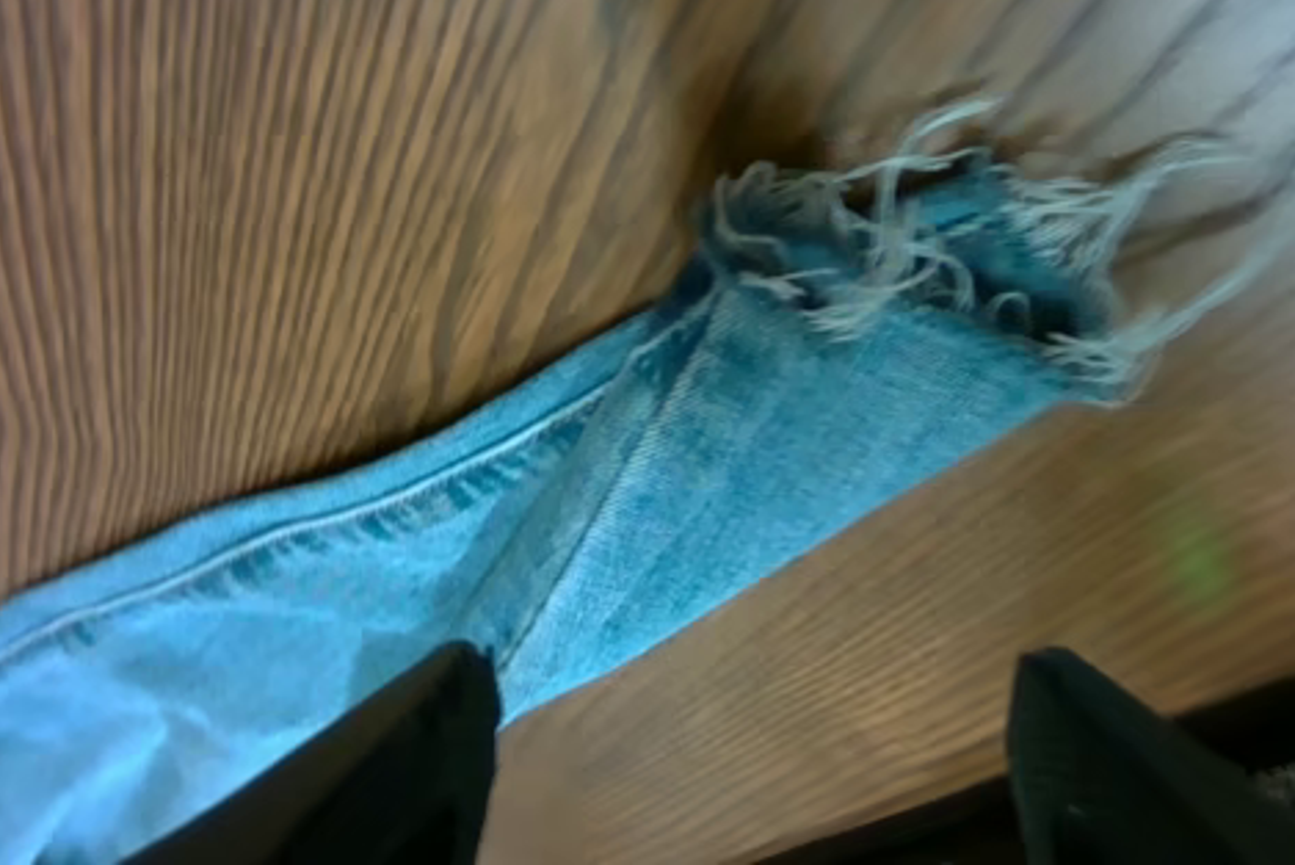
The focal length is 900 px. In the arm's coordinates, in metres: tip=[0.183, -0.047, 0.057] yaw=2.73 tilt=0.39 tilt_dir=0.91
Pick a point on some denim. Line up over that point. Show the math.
Denim: at (843, 355)
Going straight down, the gripper lands at: (791, 340)
Offset right in the picture: about 0.008 m
Offset up in the picture: about -0.003 m
Picture right, in the arm's axes = (cos(yaw), sin(yaw)) = (cos(2.73), sin(2.73)) = (-0.916, 0.400)
Picture up, in the arm's axes = (-sin(yaw), cos(yaw)) = (-0.400, -0.916)
Move = offset right * picture right + offset up * picture up = 0.008 * (-0.916, 0.400) + (-0.003) * (-0.400, -0.916) = (-0.006, 0.006) m
Goal = tip + move = (0.183, -0.047) + (-0.006, 0.006) = (0.177, -0.041) m
Length of the move = sqrt((-0.006)^2 + 0.006^2) = 0.008 m
Lined up before the move (within 0.02 m)? 0.008 < 0.02, so yes
